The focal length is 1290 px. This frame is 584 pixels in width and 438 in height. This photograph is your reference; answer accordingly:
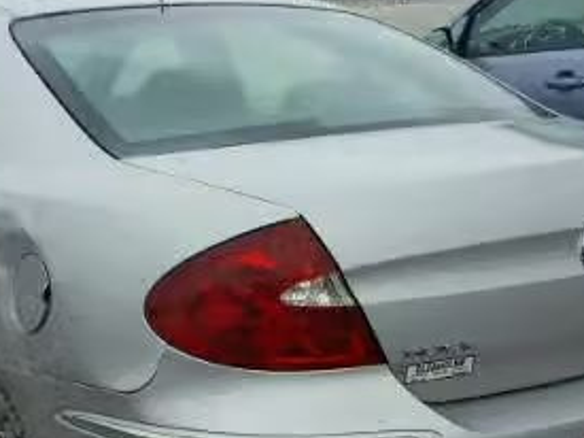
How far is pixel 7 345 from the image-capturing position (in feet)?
8.22

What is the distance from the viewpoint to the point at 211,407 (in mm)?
2217

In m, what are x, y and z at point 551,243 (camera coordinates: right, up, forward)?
(0.48, -0.05, 2.46)

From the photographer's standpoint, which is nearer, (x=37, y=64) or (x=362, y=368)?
(x=362, y=368)

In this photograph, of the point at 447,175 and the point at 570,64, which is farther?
the point at 570,64

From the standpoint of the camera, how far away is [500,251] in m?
2.41

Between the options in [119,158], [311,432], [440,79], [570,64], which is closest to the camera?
[311,432]

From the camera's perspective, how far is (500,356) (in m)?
2.39

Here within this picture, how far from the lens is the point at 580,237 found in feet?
8.21

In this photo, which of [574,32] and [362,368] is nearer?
[362,368]

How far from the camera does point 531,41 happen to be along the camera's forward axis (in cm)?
564

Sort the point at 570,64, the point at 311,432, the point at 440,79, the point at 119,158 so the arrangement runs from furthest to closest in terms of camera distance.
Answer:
the point at 570,64 > the point at 440,79 > the point at 119,158 > the point at 311,432

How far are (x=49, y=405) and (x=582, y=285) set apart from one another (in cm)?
104

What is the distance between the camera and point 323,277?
226 cm

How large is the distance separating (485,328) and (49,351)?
31.8 inches

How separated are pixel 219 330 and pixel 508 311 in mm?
544

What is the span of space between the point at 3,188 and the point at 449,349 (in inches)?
38.2

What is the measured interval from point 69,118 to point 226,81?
477 mm

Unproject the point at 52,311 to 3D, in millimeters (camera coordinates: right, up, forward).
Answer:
(-450, -173, 2399)

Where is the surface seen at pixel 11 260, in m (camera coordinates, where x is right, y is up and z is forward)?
(-0.55, -0.08, 2.53)

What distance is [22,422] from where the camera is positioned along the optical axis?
8.25 feet

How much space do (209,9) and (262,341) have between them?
1456mm

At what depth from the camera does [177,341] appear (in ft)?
7.39
